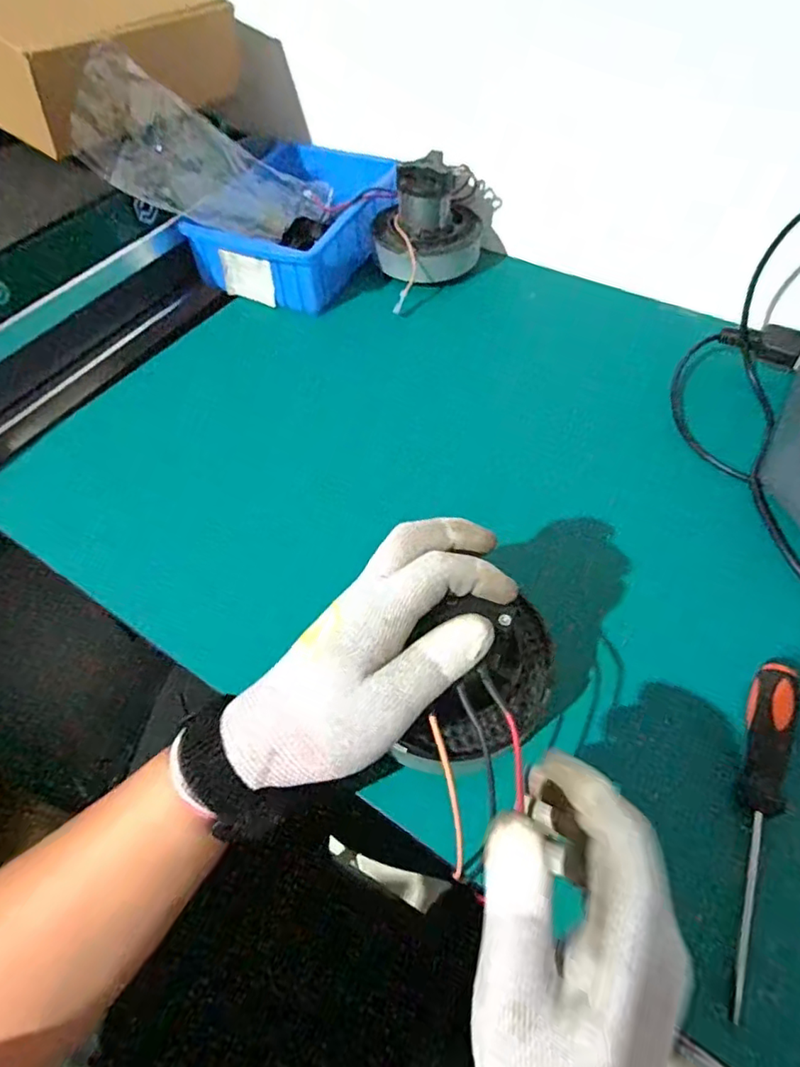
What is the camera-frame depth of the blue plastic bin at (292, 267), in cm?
66.7
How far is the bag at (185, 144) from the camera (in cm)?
60.5
